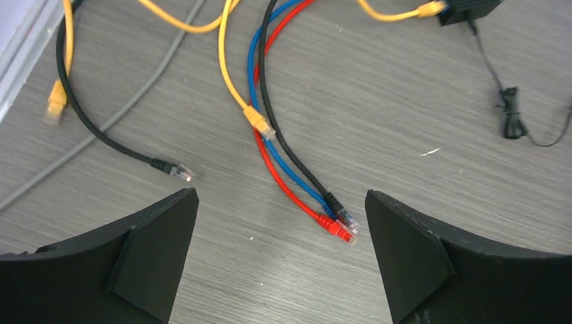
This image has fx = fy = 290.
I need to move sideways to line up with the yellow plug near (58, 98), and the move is 21.6 cm to the left.
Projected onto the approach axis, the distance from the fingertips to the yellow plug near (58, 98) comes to 14.5 cm.
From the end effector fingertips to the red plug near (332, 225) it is 15.6 cm.
